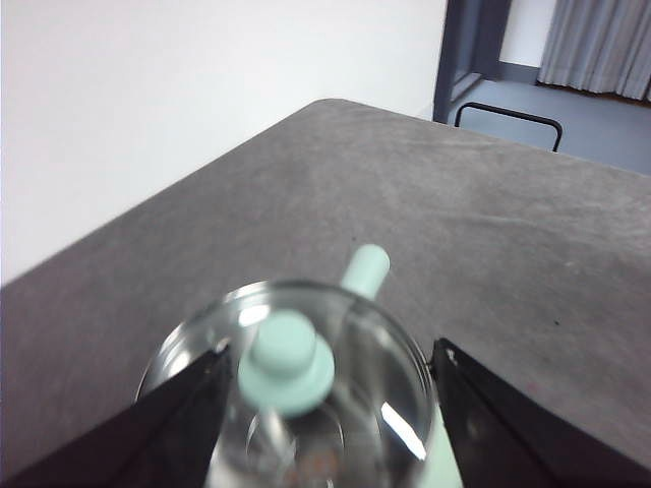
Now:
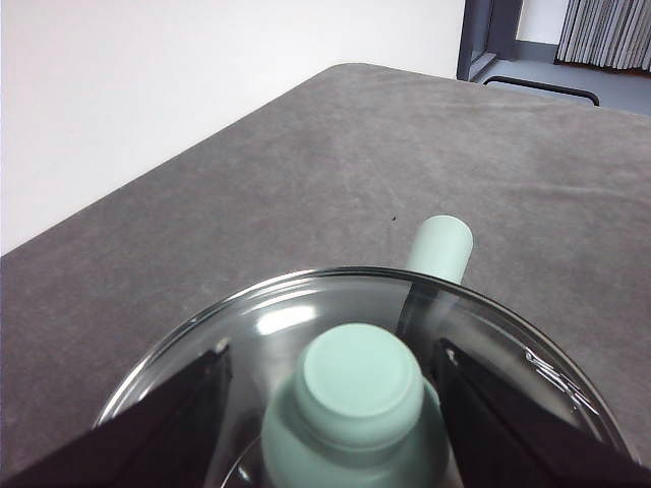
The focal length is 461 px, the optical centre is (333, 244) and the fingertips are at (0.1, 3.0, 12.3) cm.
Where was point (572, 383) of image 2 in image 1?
[420, 363]
